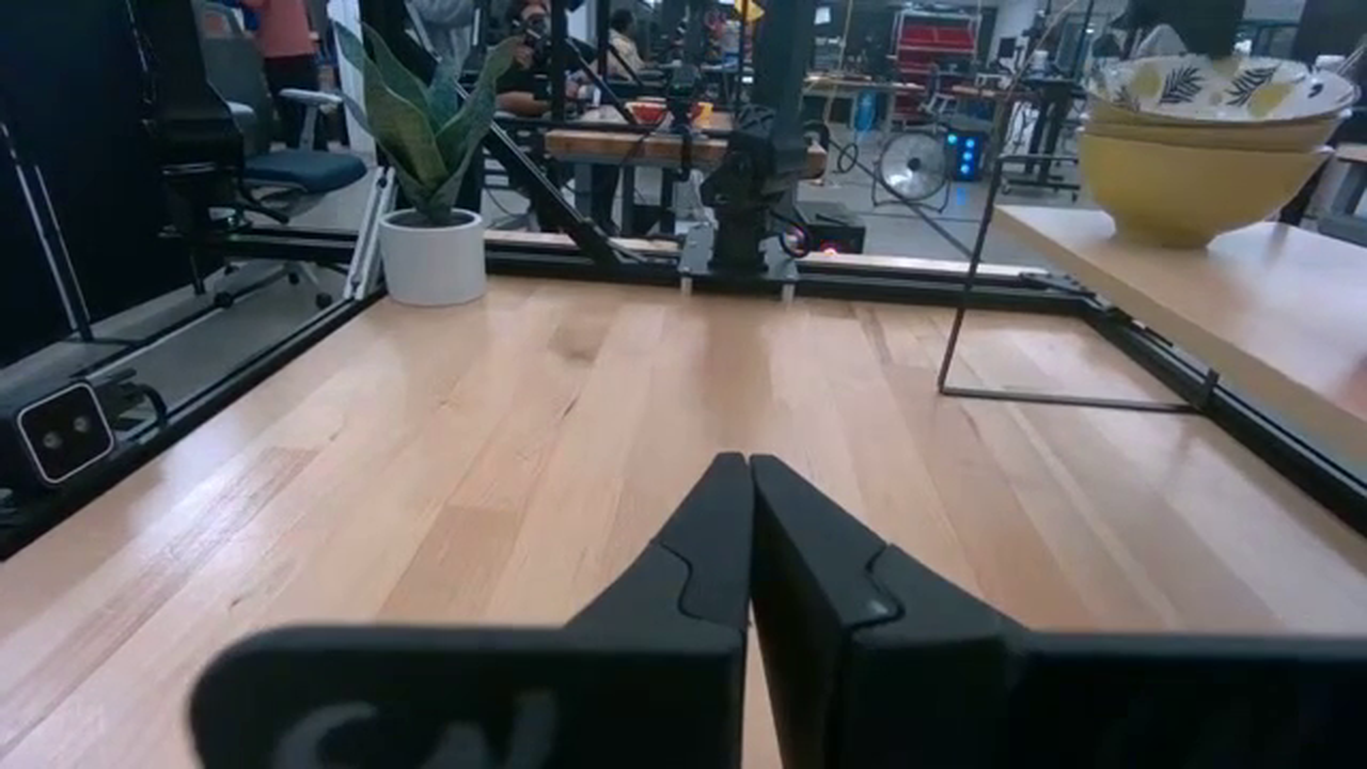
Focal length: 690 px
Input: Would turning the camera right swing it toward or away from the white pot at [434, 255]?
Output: away from
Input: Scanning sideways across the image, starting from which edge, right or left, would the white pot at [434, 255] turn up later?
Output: right
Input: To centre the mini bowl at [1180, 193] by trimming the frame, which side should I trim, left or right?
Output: left
